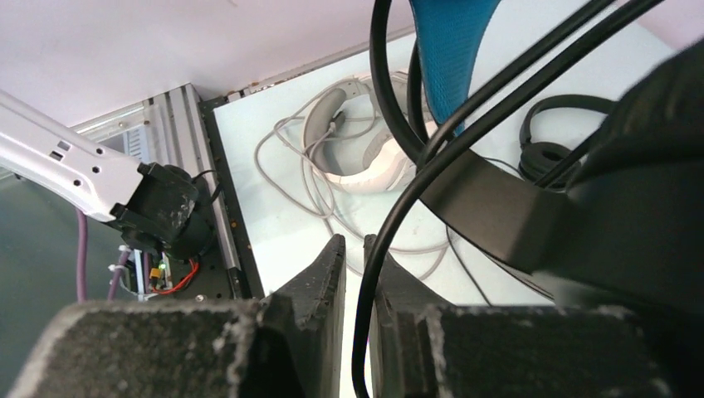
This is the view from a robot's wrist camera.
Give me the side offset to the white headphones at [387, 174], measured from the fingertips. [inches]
Best guess: 1.5 in right.
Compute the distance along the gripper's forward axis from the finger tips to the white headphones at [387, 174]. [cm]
Around 21.3 cm to go.
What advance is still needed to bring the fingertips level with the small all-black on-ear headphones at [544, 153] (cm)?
24.9 cm from the fingertips.
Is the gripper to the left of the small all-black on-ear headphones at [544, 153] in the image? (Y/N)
Y
